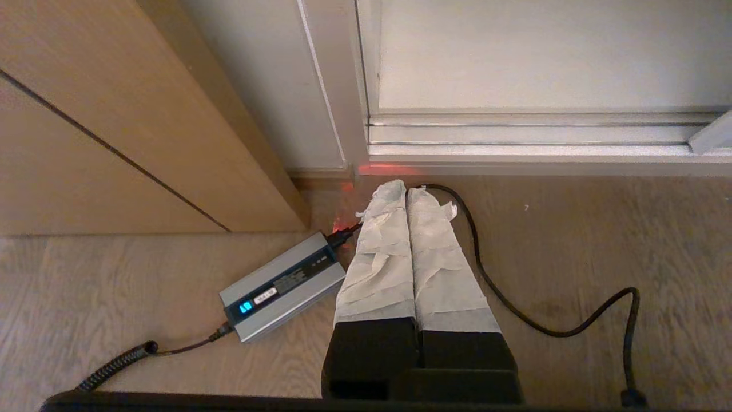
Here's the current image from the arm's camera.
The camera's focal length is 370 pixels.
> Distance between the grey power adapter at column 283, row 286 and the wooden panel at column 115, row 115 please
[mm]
390 millimetres
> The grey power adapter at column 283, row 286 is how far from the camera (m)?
0.671 metres
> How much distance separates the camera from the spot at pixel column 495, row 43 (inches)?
31.4 inches
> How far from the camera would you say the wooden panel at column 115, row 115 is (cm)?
37.9 centimetres
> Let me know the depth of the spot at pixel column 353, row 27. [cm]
45.0 centimetres
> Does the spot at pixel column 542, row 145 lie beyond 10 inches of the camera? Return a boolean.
true
